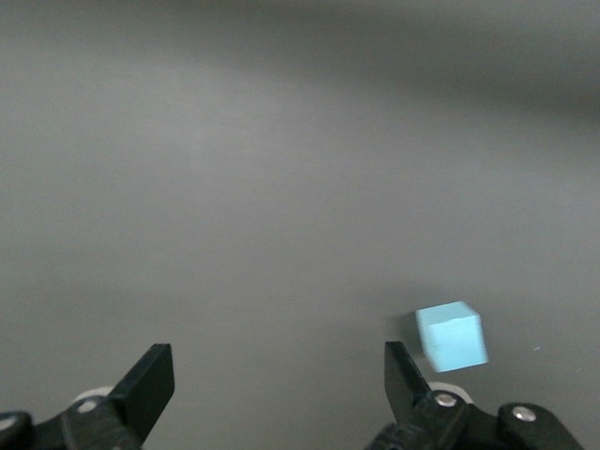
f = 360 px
1. I'd like the distance from the camera to the point at <259, 153>.
A: 11.5 centimetres
B: 48.3 centimetres
C: 5.6 centimetres
D: 23.6 centimetres
B
2. Estimate the camera's range to the point at <131, 141>.
A: 49.2 centimetres
B: 81.2 centimetres
A
3. how far away is the point at <29, 157> from the camera in this shot
A: 24.7 centimetres
B: 50.3 centimetres
B
